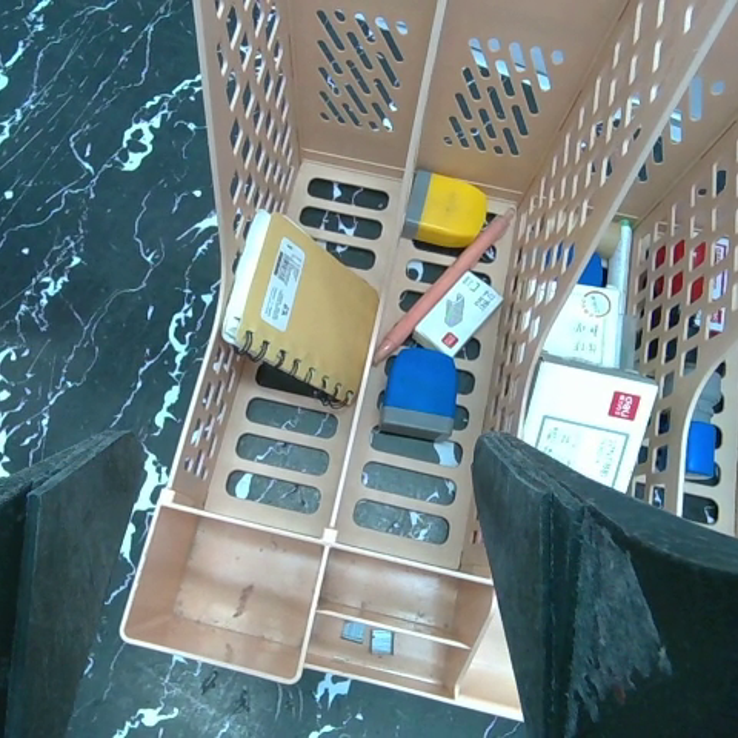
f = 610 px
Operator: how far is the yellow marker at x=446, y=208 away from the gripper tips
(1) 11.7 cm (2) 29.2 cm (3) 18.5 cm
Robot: 2
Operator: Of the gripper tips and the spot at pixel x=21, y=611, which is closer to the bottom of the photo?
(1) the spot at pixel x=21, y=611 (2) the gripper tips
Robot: 1
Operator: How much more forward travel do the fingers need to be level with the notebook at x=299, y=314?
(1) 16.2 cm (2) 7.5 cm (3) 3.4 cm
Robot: 1
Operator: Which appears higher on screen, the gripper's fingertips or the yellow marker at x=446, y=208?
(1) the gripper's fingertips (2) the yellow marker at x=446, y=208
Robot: 2
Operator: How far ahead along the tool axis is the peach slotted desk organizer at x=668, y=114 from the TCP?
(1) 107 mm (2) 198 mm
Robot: 1
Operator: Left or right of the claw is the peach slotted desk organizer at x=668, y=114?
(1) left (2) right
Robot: 2
